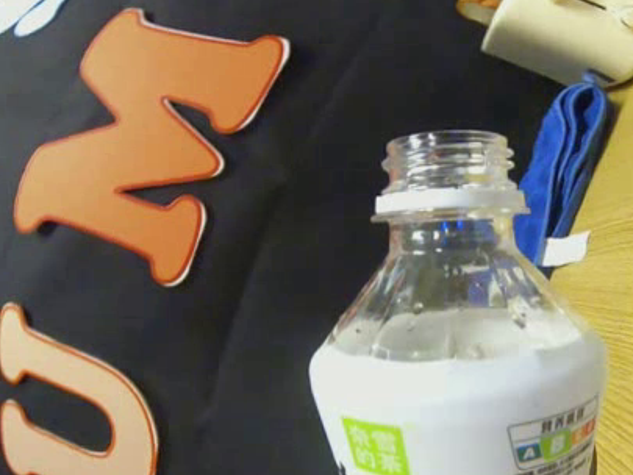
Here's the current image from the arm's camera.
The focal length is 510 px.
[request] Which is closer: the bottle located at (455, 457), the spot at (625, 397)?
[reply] The bottle located at (455, 457)
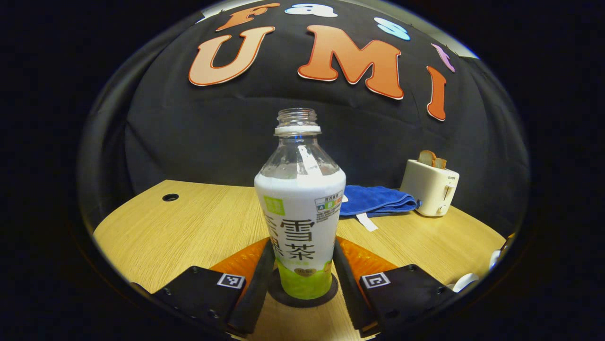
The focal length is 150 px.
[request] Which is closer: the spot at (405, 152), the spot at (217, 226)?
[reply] The spot at (217, 226)
